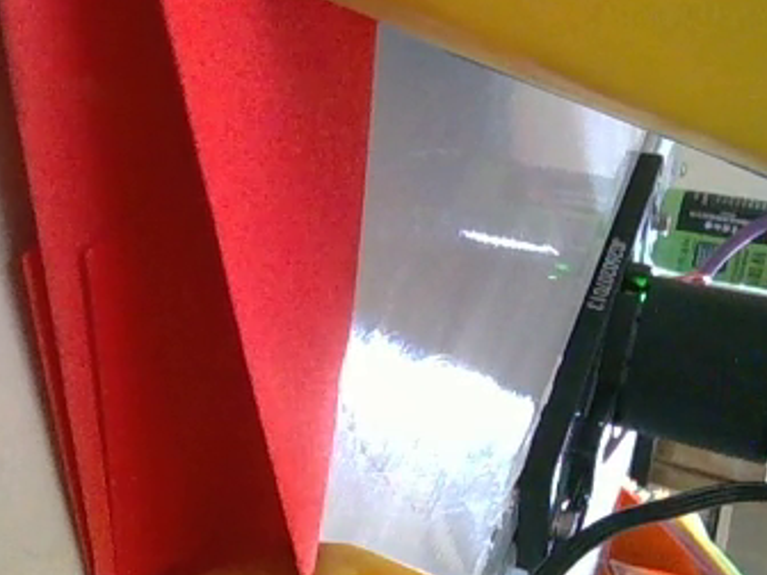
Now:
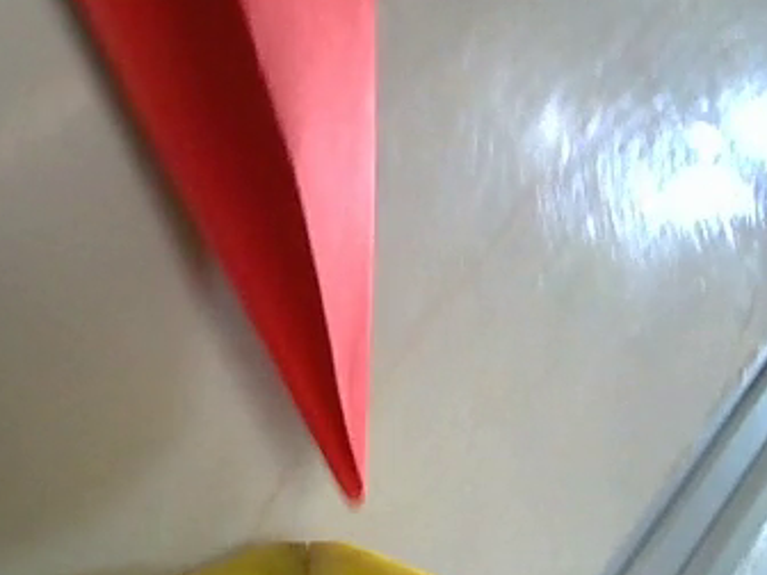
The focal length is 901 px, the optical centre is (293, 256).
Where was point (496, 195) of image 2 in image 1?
out of view
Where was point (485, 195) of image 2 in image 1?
out of view
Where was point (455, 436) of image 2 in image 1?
out of view
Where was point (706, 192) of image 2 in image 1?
hidden
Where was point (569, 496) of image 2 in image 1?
out of view
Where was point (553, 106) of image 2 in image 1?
out of view
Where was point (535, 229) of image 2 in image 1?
out of view
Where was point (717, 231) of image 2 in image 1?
out of view
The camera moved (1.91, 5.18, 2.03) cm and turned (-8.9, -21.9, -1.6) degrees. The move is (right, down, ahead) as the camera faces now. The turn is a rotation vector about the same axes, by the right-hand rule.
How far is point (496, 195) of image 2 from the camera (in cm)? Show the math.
In image 1: out of view, so can't triangulate
Estimated depth ≈ 10.2 cm
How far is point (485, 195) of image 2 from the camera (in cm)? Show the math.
In image 1: out of view, so can't triangulate
Estimated depth ≈ 10.1 cm
